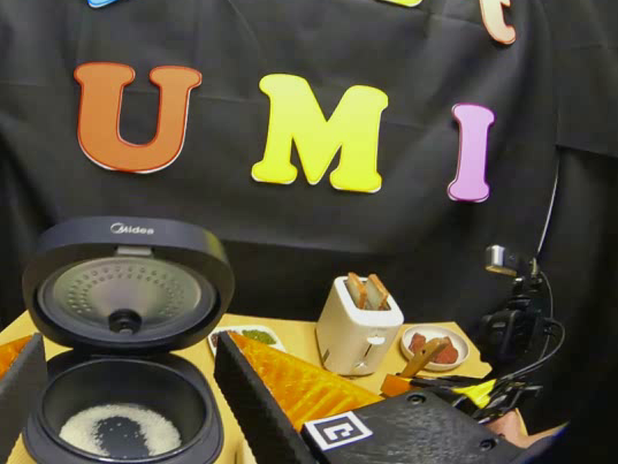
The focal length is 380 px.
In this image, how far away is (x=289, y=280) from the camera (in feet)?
3.097

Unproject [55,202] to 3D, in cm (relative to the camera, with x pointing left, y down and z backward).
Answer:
(61.8, -7.3, -74.7)

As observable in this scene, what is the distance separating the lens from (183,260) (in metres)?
0.312

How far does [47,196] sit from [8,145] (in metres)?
0.189

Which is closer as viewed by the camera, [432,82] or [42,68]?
[42,68]

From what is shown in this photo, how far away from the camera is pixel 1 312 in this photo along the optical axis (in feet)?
2.657

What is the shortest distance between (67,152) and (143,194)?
0.230 m

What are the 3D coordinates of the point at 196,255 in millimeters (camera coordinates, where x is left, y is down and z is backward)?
(97, 23, -309)

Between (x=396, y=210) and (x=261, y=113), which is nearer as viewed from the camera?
(x=261, y=113)

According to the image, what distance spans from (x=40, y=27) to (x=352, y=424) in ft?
3.412

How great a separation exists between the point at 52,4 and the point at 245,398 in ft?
3.431

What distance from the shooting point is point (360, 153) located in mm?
912

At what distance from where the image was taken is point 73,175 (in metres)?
0.747

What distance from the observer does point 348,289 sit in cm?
75.1

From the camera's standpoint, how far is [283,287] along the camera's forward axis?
3.098ft

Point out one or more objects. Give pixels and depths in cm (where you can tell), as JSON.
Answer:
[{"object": "spoon", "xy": [424, 357]}, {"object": "toaster", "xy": [357, 328], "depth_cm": 64.6}, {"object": "rice cooker", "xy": [124, 432], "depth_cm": 37.9}]

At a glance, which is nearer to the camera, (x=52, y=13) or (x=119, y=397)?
(x=119, y=397)

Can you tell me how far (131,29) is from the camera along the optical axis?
688 mm
